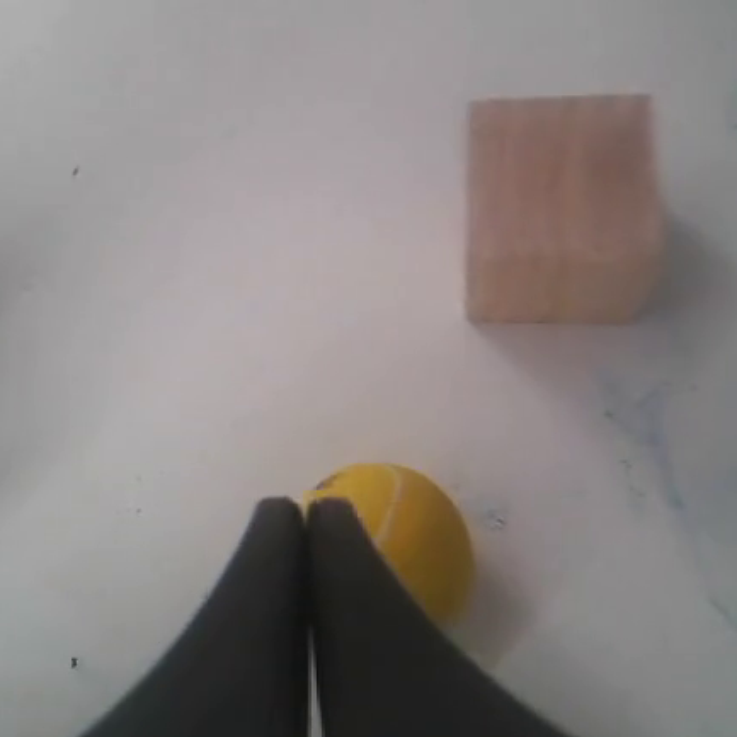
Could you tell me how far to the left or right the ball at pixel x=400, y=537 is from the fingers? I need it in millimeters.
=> 37 right
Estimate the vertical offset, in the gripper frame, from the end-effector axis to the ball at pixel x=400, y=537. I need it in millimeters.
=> 68 down
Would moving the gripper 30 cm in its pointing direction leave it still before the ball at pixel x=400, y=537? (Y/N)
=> N
